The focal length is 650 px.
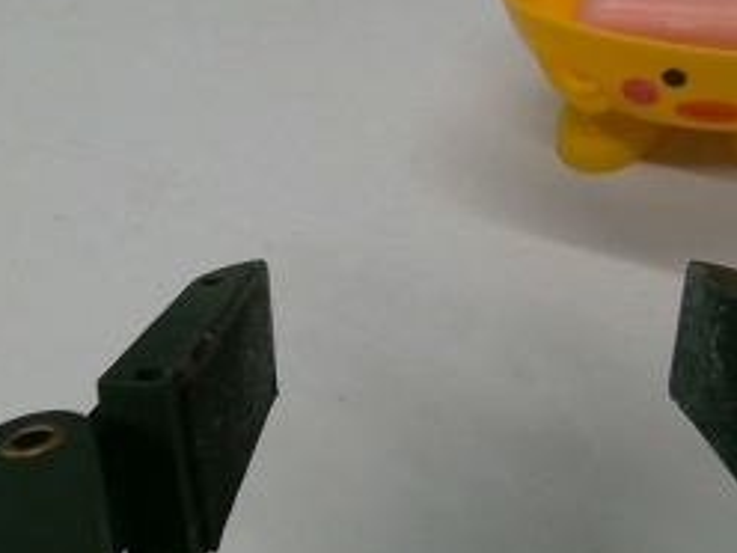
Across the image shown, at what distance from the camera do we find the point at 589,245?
0.187 metres

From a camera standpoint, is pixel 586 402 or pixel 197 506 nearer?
pixel 197 506

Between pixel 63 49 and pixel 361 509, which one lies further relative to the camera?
pixel 63 49

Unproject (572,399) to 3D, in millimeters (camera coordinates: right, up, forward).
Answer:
(52, -32, 161)

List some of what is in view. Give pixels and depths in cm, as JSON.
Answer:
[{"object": "yellow duck-faced bowl", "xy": [714, 84], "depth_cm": 14.8}]

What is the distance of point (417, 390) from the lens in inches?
6.82

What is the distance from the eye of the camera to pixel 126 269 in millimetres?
227

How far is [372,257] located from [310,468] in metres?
0.068

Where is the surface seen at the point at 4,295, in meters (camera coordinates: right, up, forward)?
(-0.125, -0.007, 0.234)

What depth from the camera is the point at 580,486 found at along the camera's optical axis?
0.488 feet

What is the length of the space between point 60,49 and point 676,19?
11.10 inches

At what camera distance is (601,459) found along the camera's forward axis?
0.151 metres

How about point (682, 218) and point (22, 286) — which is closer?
point (682, 218)

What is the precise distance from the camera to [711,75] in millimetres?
146

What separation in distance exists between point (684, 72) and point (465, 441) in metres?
0.105

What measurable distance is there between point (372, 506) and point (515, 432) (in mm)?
40

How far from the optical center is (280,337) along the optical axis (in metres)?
0.195

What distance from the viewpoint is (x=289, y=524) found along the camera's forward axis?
16.1 cm
